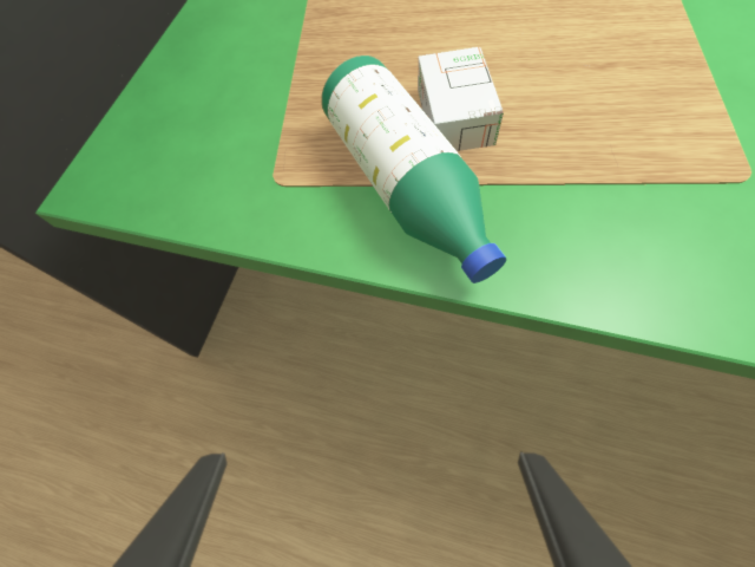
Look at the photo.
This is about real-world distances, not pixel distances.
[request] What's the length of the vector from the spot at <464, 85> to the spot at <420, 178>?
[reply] 13.6 centimeters
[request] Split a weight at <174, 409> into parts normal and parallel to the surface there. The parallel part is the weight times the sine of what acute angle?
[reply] 0 degrees
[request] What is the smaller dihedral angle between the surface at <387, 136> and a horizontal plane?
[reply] 24 degrees
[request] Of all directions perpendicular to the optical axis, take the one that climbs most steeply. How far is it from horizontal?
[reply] 26 degrees
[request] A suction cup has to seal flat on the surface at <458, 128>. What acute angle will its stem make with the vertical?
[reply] 90 degrees
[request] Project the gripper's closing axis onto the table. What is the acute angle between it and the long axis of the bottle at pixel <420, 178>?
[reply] 62 degrees
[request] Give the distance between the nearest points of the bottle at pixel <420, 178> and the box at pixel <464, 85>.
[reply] 0.4 centimeters
